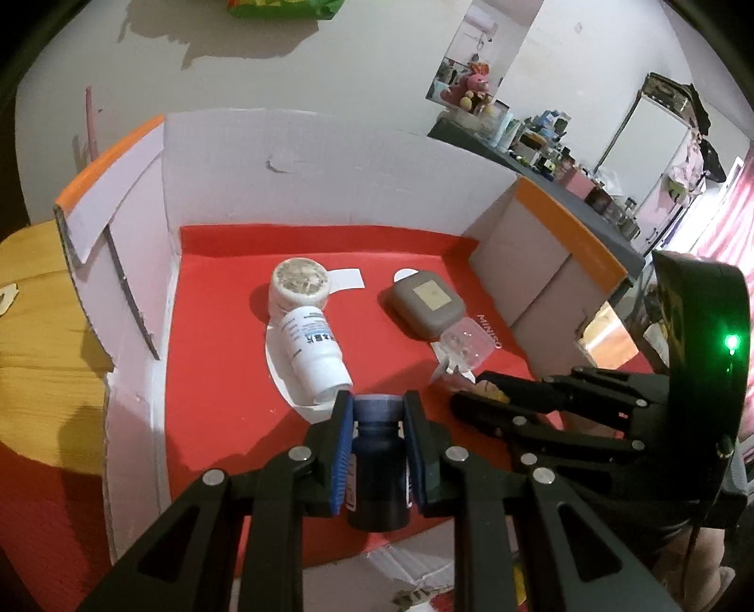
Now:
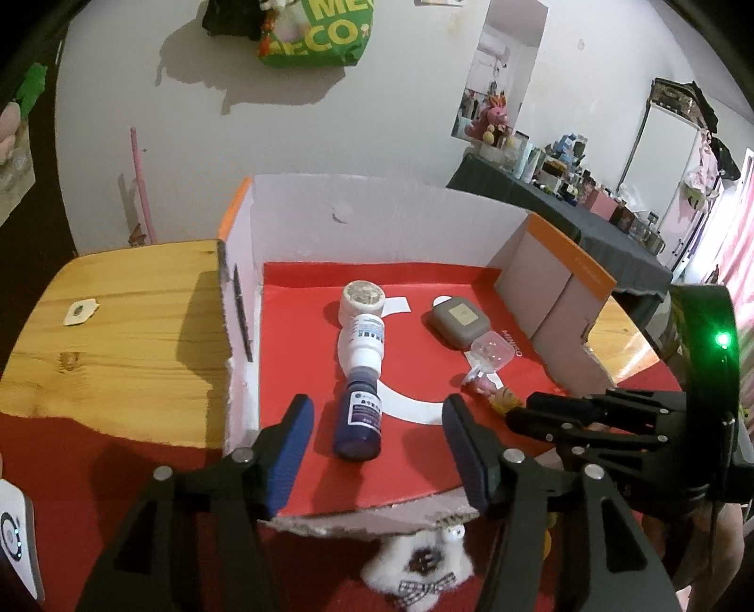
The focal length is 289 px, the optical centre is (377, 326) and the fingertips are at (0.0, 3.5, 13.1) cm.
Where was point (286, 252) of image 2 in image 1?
[209, 212]
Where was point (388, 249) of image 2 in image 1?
[341, 209]
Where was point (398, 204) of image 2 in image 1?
[357, 150]
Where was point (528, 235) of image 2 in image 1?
[516, 202]
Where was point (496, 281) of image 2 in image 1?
[472, 254]
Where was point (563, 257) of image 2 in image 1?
[559, 233]
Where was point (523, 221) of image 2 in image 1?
[511, 185]
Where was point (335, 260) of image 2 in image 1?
[273, 221]
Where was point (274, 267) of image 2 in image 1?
[194, 231]
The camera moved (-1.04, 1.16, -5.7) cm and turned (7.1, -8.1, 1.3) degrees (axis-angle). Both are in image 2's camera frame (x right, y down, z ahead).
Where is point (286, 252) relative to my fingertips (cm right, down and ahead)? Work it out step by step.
Match in image 1: (209, 212)
Lens distortion: too large to triangulate
Depth by eye ≈ 23.7 cm
Right of the camera ≈ -7.9 cm
Down from the camera ≈ -6.4 cm
From the fingertips = (right, down, depth) − fingertips = (-7.9, -6.4, 23.7) − (0.0, 3.5, 13.1) = (-7.9, -9.9, 10.6) cm
Between the fingers? no
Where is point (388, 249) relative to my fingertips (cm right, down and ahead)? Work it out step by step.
Match in image 1: (341, 209)
Lens distortion: small
Corrected for the turn = (341, 209) rotated by (-7.1, 8.1, -1.3) degrees = (381, 250)
Parallax in x = 381 − 388 = -7 px, too small to triangulate
Depth by eye ≈ 26.5 cm
Right of the camera ≈ 1.1 cm
Down from the camera ≈ -7.2 cm
From the fingertips = (right, down, depth) − fingertips = (1.1, -7.2, 26.5) − (0.0, 3.5, 13.1) = (1.1, -10.7, 13.4) cm
Between the fingers? no
